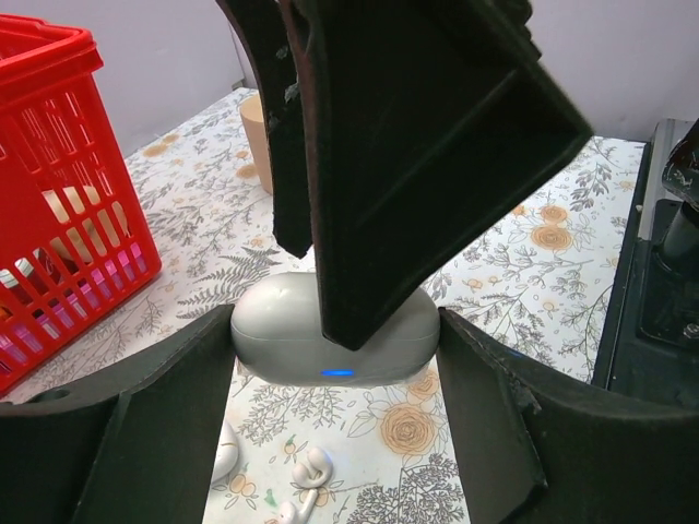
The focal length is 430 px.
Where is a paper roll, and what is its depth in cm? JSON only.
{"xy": [251, 108], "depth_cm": 51.1}
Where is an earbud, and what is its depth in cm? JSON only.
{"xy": [311, 477], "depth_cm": 30.0}
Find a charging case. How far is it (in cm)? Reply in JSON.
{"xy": [282, 348], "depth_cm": 12.6}
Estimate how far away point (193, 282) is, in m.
0.462
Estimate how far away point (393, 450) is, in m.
0.307
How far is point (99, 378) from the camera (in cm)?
8.6
